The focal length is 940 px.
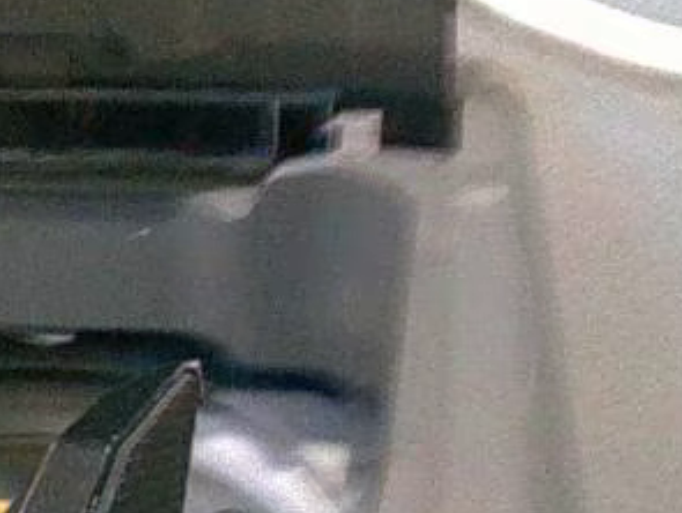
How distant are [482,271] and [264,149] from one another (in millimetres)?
129

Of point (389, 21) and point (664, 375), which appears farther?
point (664, 375)

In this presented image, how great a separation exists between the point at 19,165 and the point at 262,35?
0.369ft

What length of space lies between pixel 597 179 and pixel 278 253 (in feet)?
0.78

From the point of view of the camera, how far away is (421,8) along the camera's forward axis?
336mm

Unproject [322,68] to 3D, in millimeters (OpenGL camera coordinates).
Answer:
(-7, 71, -352)

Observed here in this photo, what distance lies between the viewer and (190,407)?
0.11 m

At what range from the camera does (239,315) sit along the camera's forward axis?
1.235ft

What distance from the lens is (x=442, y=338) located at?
0.23 meters

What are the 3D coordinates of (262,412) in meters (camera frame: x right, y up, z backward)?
(-0.036, -0.072, -0.434)

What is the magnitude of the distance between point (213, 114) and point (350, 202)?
0.07m

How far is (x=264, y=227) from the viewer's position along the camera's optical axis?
0.35 meters

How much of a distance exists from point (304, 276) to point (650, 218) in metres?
0.26

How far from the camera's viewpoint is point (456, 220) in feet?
0.94

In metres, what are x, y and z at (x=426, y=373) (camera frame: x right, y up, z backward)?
(0.020, -0.027, -0.213)

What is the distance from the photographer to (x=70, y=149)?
1.232 feet

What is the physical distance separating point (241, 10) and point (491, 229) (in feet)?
0.46

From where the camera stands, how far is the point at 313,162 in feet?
1.10

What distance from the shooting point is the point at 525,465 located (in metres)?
0.18
